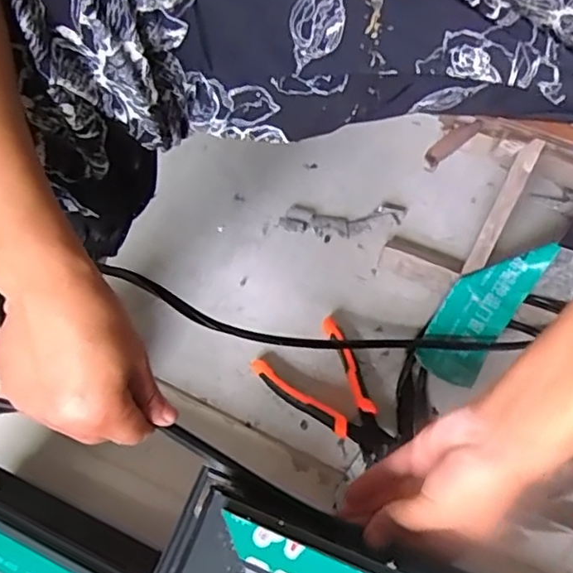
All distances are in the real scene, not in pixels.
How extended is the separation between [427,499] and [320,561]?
0.256ft

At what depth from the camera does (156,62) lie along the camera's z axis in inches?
14.63

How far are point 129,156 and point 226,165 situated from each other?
38.1cm

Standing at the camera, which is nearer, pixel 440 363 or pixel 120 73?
pixel 120 73

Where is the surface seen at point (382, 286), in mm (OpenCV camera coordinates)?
(107, -1, 707)

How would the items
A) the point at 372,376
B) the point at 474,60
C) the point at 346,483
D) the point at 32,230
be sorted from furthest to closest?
the point at 372,376 → the point at 346,483 → the point at 474,60 → the point at 32,230

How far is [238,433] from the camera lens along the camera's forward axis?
62.0 cm

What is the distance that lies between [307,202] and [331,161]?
0.222ft

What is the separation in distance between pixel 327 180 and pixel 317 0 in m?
0.447

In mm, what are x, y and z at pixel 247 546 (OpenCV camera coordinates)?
(-24, 155, 374)

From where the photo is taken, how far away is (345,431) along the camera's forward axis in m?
0.598

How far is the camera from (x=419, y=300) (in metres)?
0.691

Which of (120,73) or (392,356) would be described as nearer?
(120,73)

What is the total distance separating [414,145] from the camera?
2.606ft

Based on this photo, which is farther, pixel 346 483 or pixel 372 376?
pixel 372 376

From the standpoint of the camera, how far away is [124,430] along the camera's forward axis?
1.204ft

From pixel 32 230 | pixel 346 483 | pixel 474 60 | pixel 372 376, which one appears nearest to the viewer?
pixel 32 230

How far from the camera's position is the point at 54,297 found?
33.4 cm

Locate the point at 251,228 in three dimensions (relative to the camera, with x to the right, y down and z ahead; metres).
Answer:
(-0.043, -0.071, 0.754)

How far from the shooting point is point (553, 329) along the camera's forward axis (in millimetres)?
365

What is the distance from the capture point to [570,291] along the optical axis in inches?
25.29

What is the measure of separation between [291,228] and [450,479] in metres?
0.408

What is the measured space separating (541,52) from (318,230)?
15.70 inches
